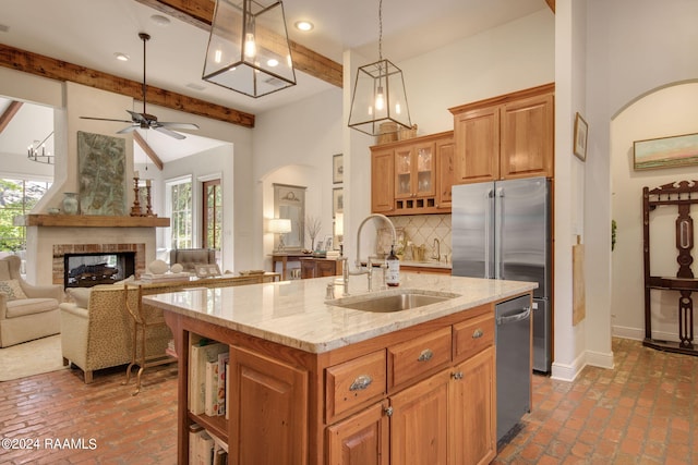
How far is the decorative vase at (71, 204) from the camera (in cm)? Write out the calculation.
Edge pixels: (70, 192), (70, 214)
Actual size ≈ 31.2 cm
Size in pixels = 214 − 192 = 22 px
Focal length ≈ 380 px
Distance from the camera = focal length × actual size ÷ size in pixels = 380 × 31.2 ÷ 22 = 538.9 cm
